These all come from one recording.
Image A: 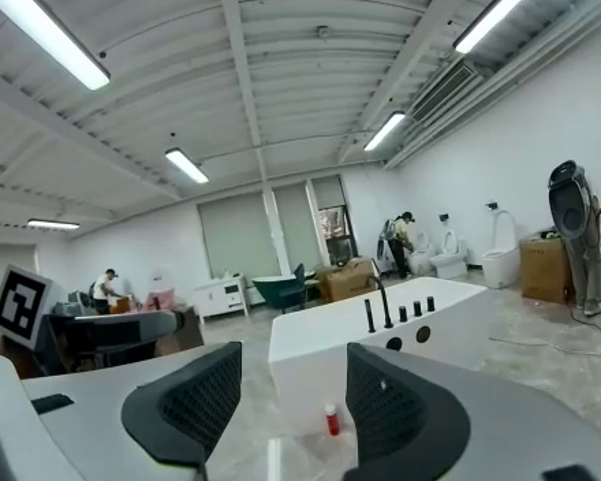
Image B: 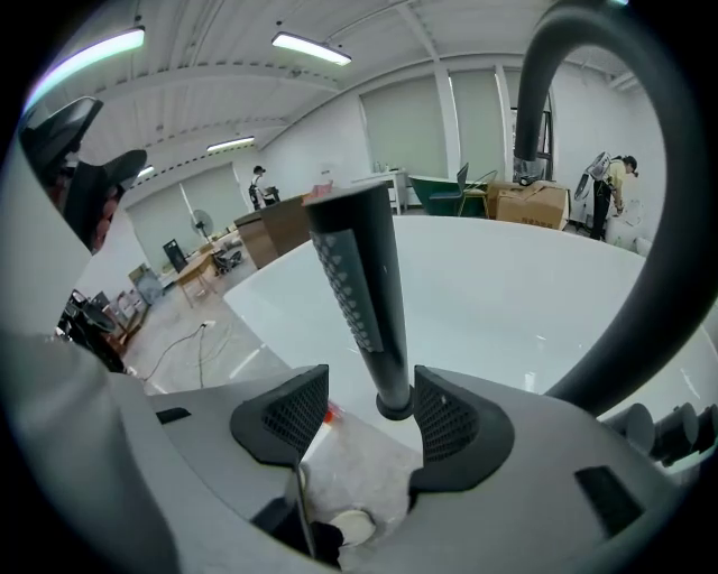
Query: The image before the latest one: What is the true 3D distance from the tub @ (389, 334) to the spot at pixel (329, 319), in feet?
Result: approximately 1.7 ft
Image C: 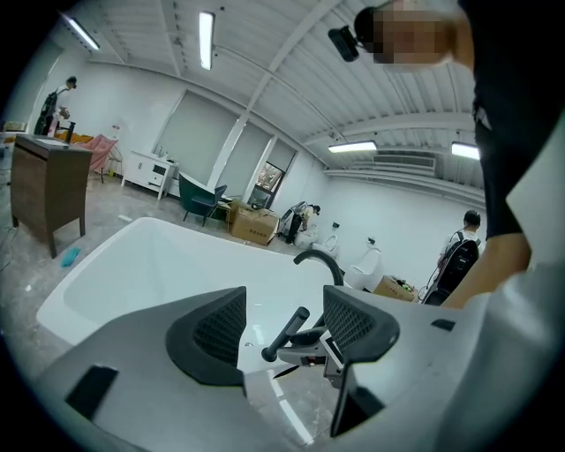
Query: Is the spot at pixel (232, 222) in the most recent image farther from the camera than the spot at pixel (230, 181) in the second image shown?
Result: no
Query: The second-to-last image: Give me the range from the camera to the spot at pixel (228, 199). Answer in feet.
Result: approximately 13.8 ft
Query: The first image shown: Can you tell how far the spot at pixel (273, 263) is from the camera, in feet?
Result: approximately 14.9 ft
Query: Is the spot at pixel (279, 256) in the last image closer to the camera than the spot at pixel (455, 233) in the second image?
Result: no
